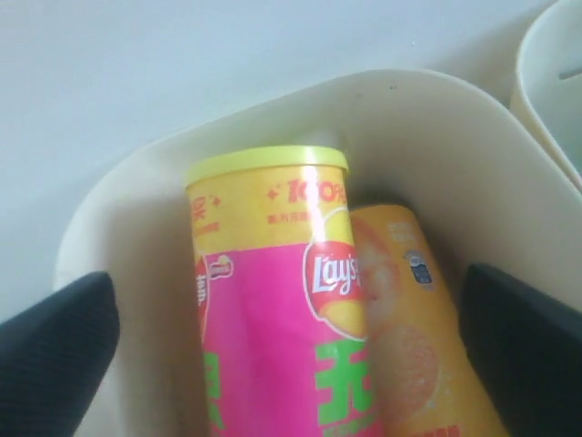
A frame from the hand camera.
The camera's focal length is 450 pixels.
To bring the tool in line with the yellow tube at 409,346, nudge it right.
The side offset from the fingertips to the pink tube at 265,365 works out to one centimetre left.
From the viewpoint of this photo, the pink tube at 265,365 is fifteen centimetres away.
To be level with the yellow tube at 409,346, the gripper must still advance six centimetres.
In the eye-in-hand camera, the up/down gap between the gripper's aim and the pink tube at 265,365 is three centimetres down.
